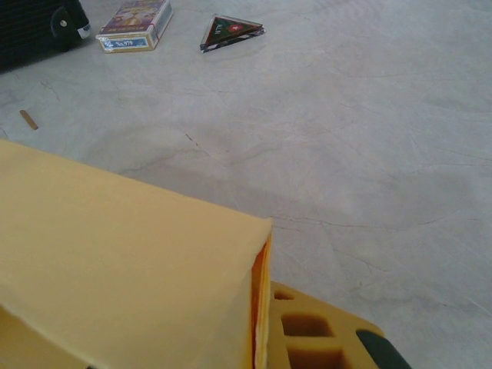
Would the box seen at column 137, row 26 be right of centre in a horizontally flipped copy of this image?
A) yes
B) no
A
Suppose the box seen at column 137, row 26 gets bumped leftward in the photo. Does that move it toward the centre?
A) no
B) yes
A
